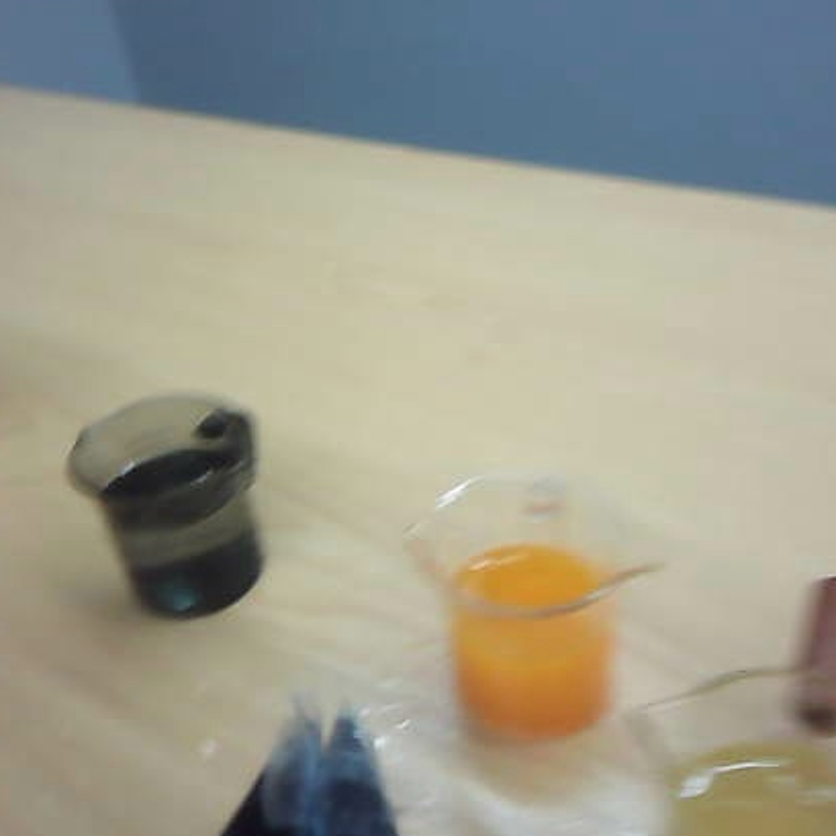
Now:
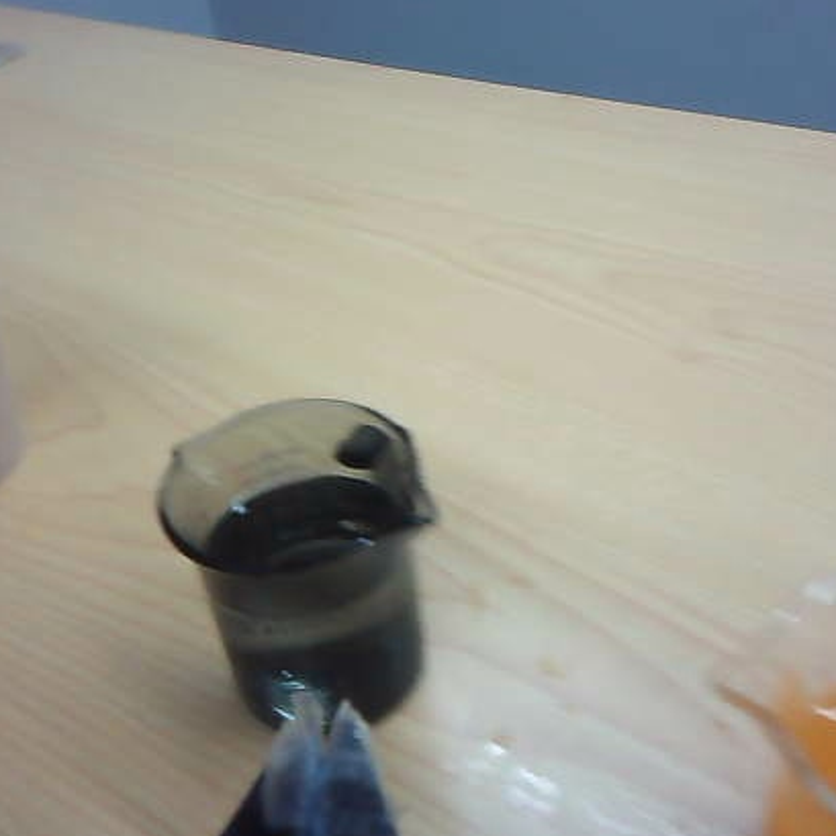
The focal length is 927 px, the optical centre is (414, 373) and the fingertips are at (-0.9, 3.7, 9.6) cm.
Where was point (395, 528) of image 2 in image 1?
[225, 465]
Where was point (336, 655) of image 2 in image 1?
[195, 558]
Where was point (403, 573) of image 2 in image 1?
[242, 506]
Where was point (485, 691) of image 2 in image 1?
[300, 581]
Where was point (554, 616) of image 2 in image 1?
[353, 533]
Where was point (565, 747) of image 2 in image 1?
[347, 607]
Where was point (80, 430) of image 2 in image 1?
[14, 433]
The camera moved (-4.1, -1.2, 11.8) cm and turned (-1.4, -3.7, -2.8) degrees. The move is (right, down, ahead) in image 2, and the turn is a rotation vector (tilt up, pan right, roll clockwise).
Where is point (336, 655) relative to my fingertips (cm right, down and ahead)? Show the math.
Match in image 1: (195, 558)
Lens distortion: small
Without the rotation = (195, 558) rotated by (1.4, 3.7, 2.8) degrees = (250, 523)
Parallax in y = 523 − 655 = -132 px
Pixels from centre = 523 − 373 = 150 px
Depth = (focal length × move down − pixels from centre × move ahead) / parallax = (927 × (-1.2) − 150 × 11.8) / (-132) = (-1112.4 − 1770) / (-132) = -2882.4 / (-132) = 21.8 cm
Right of the camera = (x − centre x) × depth / focal length = (336 − 414) × 21.8 / 927 = -1.8 cm
Down from the camera = (y − centre y) × depth / focal length = (655 − 373) × 21.8 / 927 = 6.6 cm
Offset = (right, down, depth) − fingertips = (-1.8, 6.6, 21.8) − (-0.9, 3.7, 9.6) = (-0.9, 2.9, 12.2) cm
Would the fingertips close on that exact spot? no
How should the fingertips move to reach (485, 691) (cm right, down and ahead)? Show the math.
Match in image 1: (300, 581)
Lens distortion: small
Without the rotation = (300, 581) rotated by (1.4, 3.7, 2.8) degrees = (351, 552)
Parallax in y = 552 − 691 = -139 px
Pixels from centre = 552 − 373 = 179 px
Depth = (focal length × move down − pixels from centre × move ahead) / parallax = (927 × (-1.2) − 179 × 11.8) / (-139) = (-1112.4 − 2112.2) / (-139) = -3224.6 / (-139) = 23.2 cm
Right of the camera = (x − centre x) × depth / focal length = (485 − 414) × 23.2 / 927 = 1.8 cm
Down from the camera = (y − centre y) × depth / focal length = (691 − 373) × 23.2 / 927 = 8.0 cm
Offset = (right, down, depth) − fingertips = (1.8, 8.0, 23.2) − (-0.9, 3.7, 9.6) = (2.7, 4.3, 13.6) cm
Would the fingertips close on that exact spot? no
